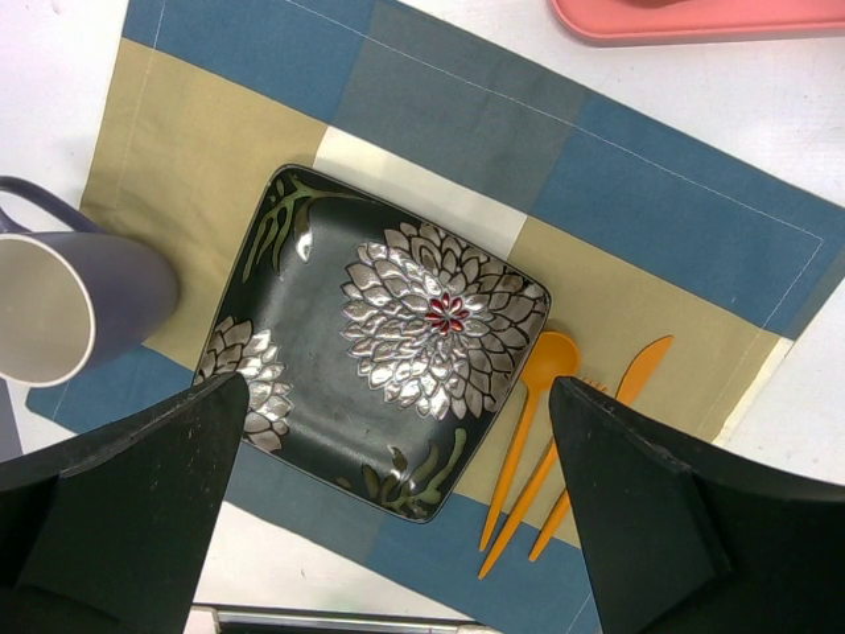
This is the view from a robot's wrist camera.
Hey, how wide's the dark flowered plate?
Probably around 0.193 m.
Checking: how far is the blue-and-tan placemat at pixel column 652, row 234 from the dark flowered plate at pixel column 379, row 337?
It's about 0.185 m.
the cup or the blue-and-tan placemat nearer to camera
The cup, by the look of it.
